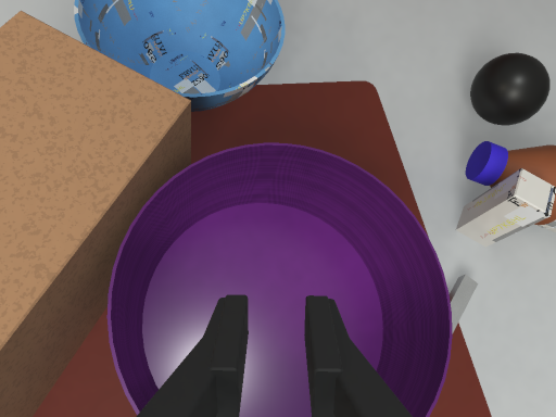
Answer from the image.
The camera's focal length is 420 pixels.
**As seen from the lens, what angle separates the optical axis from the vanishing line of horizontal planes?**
64 deg

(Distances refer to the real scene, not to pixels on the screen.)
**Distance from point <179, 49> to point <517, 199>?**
10.3 inches

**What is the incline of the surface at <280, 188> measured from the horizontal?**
81 deg

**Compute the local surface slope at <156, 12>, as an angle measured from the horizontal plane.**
53 deg

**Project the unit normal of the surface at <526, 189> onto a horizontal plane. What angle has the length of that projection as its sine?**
0 deg

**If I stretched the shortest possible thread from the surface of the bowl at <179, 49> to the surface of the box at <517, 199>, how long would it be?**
6.6 inches

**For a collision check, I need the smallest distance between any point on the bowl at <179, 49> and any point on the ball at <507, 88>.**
6.6 inches

